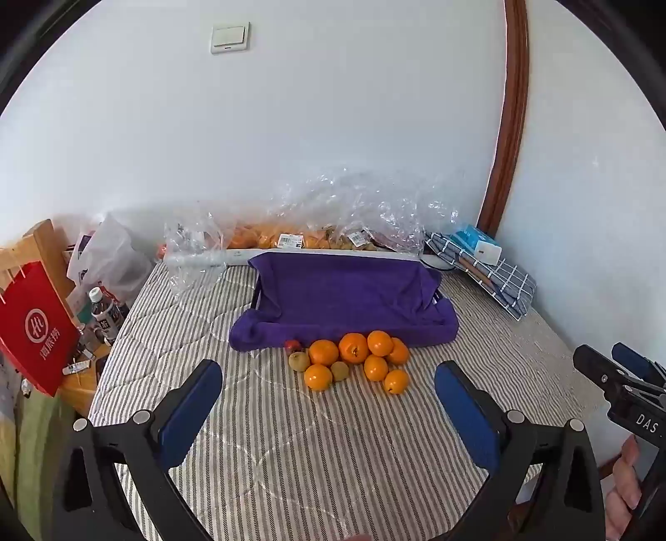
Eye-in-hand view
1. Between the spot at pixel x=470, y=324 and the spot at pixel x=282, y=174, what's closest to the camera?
The spot at pixel x=470, y=324.
